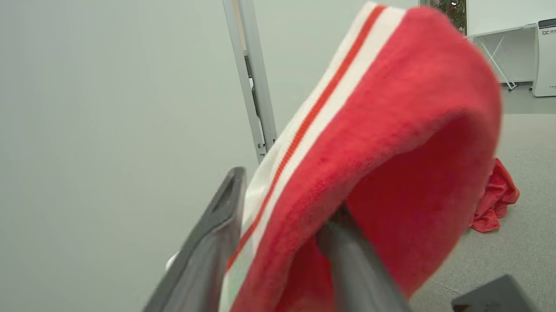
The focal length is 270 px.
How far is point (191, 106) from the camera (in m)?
0.62
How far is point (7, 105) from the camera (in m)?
0.42
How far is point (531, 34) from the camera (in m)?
2.74
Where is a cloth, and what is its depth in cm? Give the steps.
Pixel: (501, 195)
Opposite edges: (486, 232), (509, 172)
Apparent size = √((509 − 486)² + (232 − 172)²) = 64 px
True size ≈ 11.0 cm
Depth = focal length × true size ÷ apparent size = 270 × 11.0 ÷ 64 = 46.4 cm
